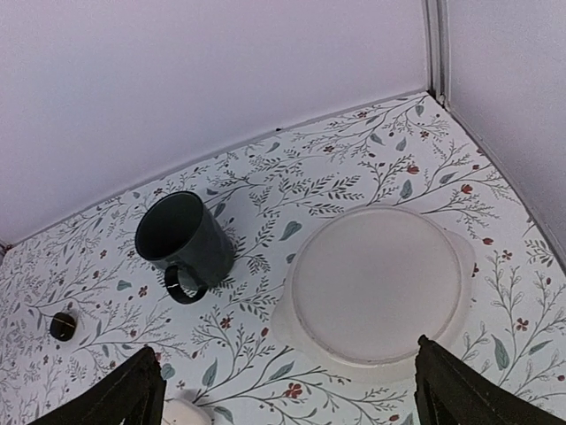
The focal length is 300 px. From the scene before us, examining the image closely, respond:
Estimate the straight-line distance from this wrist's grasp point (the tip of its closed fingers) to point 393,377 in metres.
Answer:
0.174

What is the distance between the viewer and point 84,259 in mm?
453

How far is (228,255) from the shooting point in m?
0.340

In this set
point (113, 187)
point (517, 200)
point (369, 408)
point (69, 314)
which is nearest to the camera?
point (369, 408)

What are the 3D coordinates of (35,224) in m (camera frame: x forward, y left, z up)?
(0.594, 0.640, -0.036)

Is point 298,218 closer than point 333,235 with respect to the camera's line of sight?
No

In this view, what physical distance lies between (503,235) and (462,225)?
0.050 m

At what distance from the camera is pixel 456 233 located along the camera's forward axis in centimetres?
28.8

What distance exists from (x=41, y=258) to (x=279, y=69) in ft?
2.059

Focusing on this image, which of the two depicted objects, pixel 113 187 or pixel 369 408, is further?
pixel 113 187

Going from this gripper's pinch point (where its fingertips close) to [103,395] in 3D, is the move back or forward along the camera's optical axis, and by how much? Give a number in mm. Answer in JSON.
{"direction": "back", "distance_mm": 34}

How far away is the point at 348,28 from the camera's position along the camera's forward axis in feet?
1.300

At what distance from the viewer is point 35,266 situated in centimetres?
50.2

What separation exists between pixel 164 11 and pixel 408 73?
1.335 feet

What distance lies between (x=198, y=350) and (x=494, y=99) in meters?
0.497

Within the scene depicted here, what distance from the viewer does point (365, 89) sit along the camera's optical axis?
478mm

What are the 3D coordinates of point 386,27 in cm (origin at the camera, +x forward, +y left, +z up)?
(39.6, -16.0, 28.8)

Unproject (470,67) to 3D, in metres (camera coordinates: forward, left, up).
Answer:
(0.363, -0.283, 0.217)

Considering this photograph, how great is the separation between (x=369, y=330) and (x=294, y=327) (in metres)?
0.069

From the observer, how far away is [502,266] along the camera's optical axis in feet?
0.808

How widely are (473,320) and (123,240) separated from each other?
19.53 inches

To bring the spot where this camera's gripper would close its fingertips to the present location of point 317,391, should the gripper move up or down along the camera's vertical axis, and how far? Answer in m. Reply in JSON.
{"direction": "down", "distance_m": 0.110}

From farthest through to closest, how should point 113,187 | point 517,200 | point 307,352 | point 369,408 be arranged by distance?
point 113,187, point 517,200, point 307,352, point 369,408

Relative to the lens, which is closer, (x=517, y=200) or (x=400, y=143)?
(x=517, y=200)

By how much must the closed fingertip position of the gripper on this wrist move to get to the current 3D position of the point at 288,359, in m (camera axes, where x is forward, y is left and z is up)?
(0.171, -0.003, -0.090)

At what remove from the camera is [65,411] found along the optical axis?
1.95 inches

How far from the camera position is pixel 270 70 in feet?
1.434
